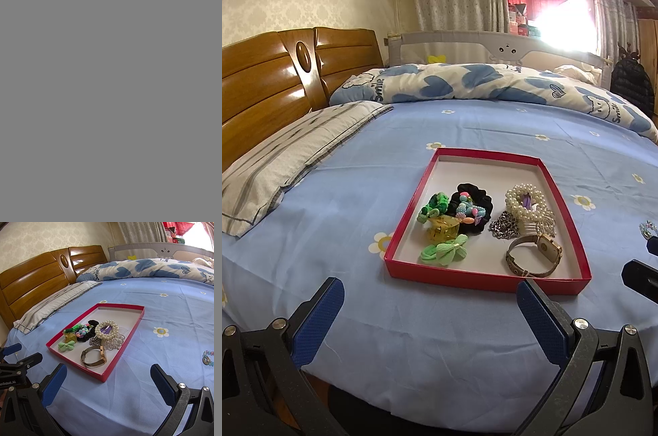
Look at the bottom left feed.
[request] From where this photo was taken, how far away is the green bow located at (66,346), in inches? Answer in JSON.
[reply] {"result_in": 10.3}
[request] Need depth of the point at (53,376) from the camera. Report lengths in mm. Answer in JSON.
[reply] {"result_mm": 78}
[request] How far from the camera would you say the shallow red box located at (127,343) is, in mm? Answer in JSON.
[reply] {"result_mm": 234}
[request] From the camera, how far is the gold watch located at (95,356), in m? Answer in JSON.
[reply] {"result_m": 0.232}
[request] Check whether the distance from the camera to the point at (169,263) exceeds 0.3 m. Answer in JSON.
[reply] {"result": true}
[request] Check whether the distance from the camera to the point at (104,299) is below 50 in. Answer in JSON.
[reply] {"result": true}
